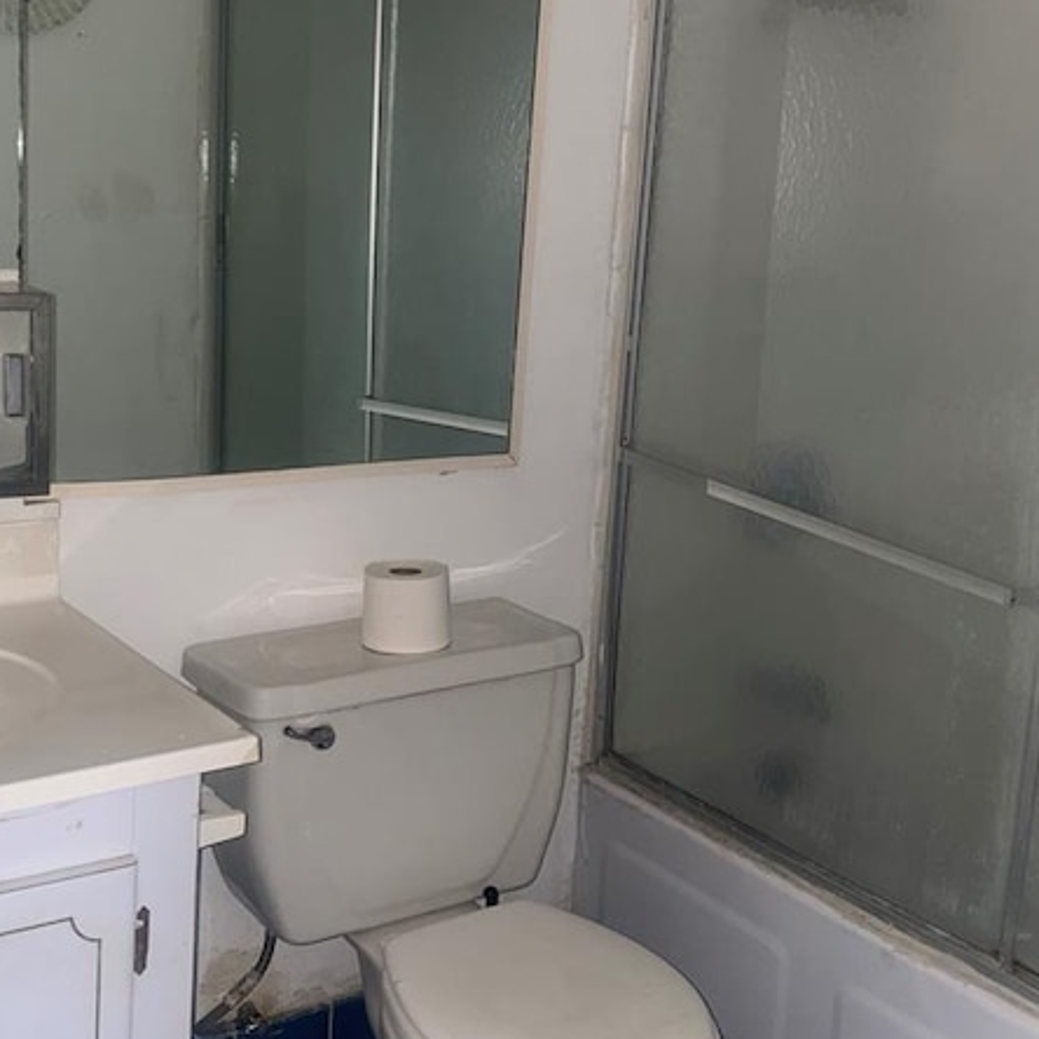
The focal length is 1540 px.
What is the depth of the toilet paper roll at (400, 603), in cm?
198.1
